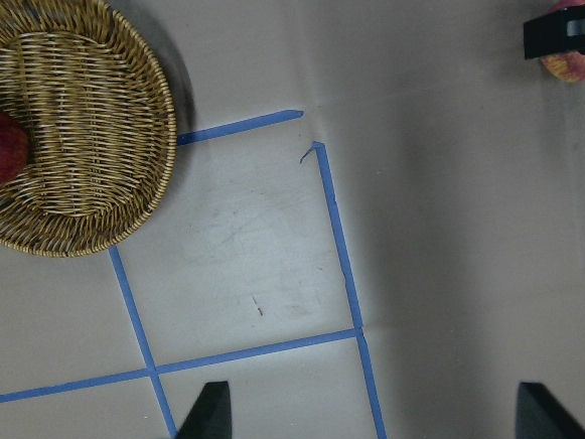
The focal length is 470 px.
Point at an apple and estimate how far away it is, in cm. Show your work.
Pixel: (14, 141)
Opposite edges: (14, 120), (14, 178)
Apparent span = 178 - 120 = 58 px
True span ≈ 5.5 cm
Distance = focal length * true span / apparent span = 470 * 5.5 / 58 = 44.6 cm
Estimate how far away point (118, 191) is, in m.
0.47
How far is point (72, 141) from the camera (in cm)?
46.2
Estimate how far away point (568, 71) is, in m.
0.41
